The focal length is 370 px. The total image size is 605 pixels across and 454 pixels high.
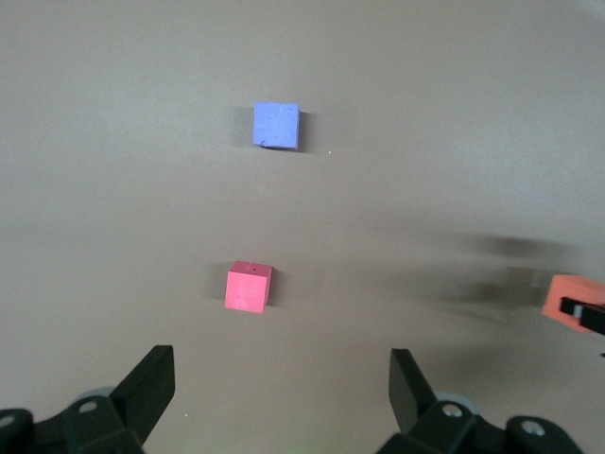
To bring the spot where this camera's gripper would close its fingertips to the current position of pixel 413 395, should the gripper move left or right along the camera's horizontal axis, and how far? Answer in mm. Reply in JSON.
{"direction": "right", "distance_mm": 45}

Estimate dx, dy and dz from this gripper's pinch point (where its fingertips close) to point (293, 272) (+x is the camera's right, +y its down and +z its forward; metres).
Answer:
(-0.009, 0.007, 0.444)

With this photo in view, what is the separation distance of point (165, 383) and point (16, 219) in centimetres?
62.6

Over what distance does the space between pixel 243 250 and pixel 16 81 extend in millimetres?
435

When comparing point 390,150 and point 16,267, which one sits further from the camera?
point 16,267

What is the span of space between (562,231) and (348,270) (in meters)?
0.351

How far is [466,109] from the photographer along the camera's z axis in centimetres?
55.5

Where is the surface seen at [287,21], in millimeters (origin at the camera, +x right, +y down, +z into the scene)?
(-26, -310, 538)

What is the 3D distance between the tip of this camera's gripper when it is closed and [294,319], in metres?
0.467

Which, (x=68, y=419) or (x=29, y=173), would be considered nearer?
(x=68, y=419)

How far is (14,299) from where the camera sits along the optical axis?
627 millimetres

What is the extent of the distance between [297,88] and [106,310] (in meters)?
0.490

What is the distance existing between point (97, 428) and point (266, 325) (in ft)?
1.757

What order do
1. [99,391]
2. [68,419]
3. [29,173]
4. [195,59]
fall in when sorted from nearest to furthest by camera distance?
[68,419] < [195,59] < [29,173] < [99,391]

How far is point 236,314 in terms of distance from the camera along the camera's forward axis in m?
0.624

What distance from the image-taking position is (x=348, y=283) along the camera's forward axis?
1.999 feet

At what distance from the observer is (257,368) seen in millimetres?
642

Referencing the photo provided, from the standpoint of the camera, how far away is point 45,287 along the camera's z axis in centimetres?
62.2

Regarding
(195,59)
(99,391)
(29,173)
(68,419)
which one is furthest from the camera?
(99,391)

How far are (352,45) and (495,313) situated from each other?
0.490m

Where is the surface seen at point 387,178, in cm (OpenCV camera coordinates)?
(12.8, -8.3, 57.6)

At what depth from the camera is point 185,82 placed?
1.828 feet

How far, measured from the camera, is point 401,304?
61.4 cm

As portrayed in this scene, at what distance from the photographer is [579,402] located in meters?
0.639

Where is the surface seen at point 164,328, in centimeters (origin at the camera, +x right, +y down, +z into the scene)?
(-24.3, 16.9, 63.2)

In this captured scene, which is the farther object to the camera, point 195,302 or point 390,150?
point 195,302

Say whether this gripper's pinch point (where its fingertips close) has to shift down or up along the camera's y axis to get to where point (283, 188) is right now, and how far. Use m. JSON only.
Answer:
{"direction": "up", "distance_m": 0.130}
